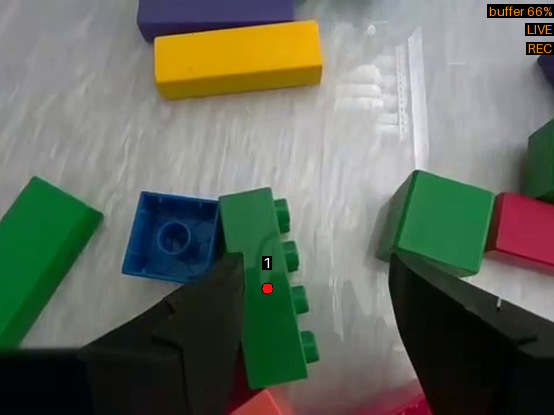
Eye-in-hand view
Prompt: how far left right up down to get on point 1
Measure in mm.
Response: left 15mm, down 13mm

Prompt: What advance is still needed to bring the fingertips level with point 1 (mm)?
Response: 11mm

